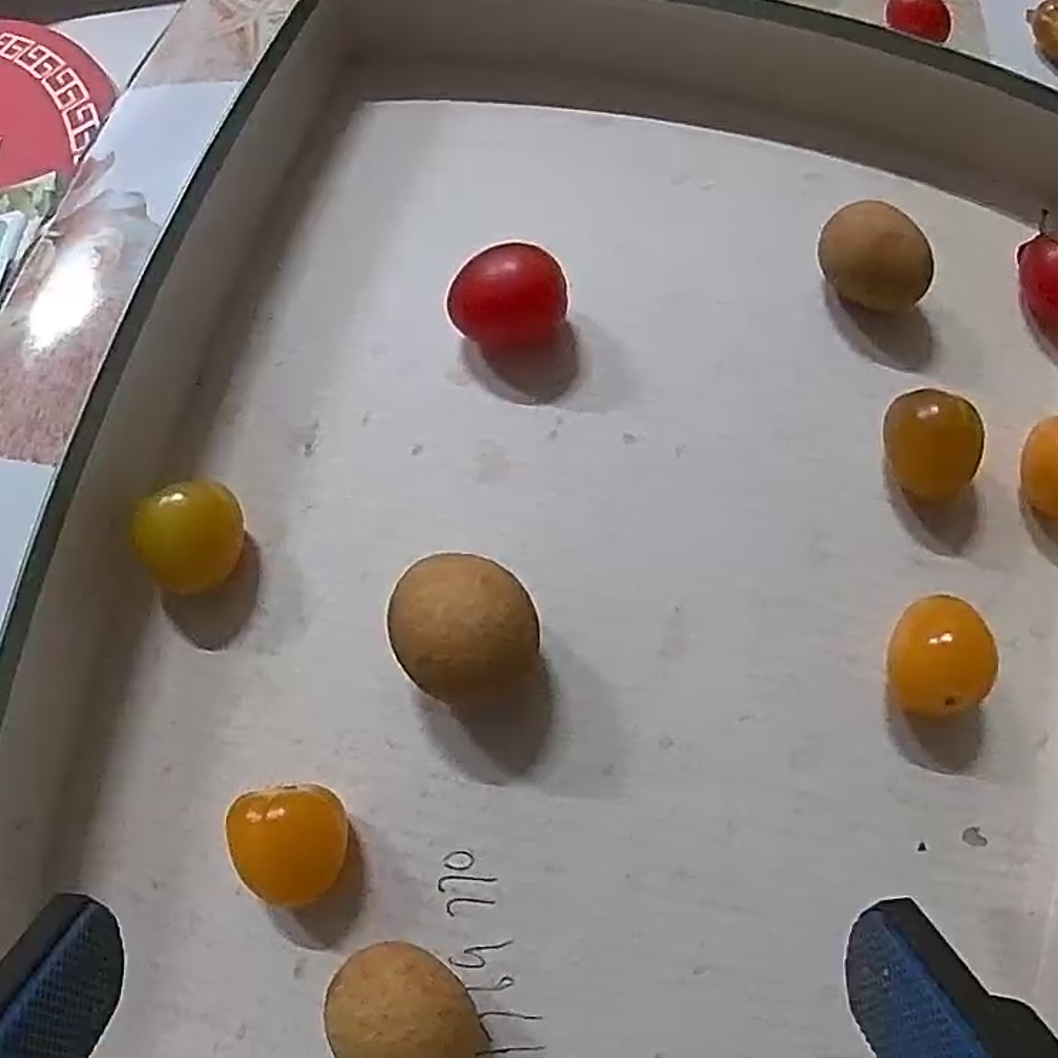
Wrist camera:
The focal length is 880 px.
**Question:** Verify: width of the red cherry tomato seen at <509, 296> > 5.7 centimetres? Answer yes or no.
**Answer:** no

